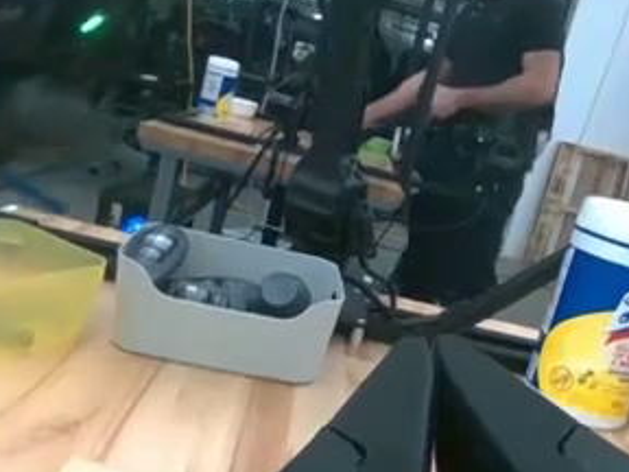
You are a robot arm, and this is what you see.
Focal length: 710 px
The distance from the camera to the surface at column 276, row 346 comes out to 24.5 in.
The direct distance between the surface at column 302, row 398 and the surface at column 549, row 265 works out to 12.5 in.
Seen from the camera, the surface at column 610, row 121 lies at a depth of 165.9 in.
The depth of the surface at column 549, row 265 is 29.3 in.
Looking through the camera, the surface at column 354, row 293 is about 31.0 in away.
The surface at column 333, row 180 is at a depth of 28.9 in.
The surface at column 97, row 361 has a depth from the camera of 23.1 in.
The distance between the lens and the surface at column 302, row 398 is 23.7 in.
